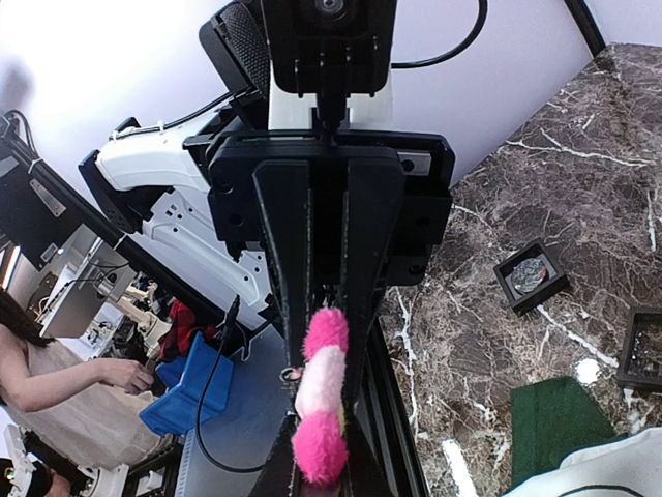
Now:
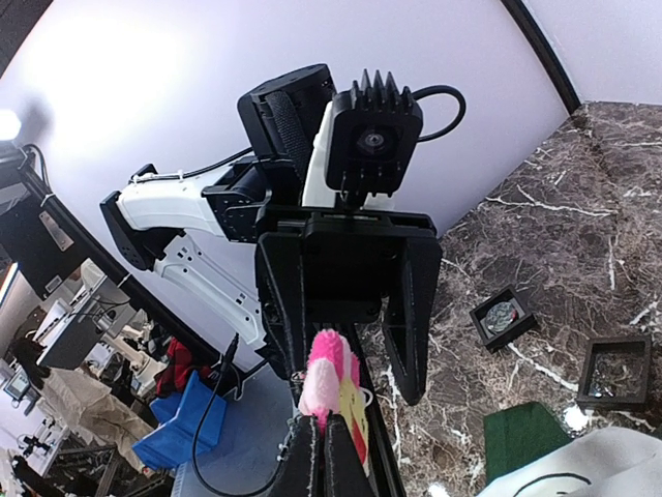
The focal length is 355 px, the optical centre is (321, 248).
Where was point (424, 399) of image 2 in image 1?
[443, 365]
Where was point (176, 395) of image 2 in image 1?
[180, 358]
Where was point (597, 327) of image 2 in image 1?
[637, 293]
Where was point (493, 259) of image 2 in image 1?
[518, 208]
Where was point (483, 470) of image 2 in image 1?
[509, 452]
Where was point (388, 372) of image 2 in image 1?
[403, 333]
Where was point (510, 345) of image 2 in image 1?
[539, 308]
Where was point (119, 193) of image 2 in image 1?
[98, 152]
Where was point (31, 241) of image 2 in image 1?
[23, 211]
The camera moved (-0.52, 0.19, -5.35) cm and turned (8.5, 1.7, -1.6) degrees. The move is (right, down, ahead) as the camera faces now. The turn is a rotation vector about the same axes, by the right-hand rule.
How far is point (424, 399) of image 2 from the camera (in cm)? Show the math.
Same point in image 1: (443, 365)
Lens distortion: too large to triangulate
Estimated depth ≈ 40.4 cm
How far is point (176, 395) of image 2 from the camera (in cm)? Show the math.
Same point in image 1: (180, 358)
Lens distortion: too large to triangulate
Estimated depth ≈ 69.6 cm
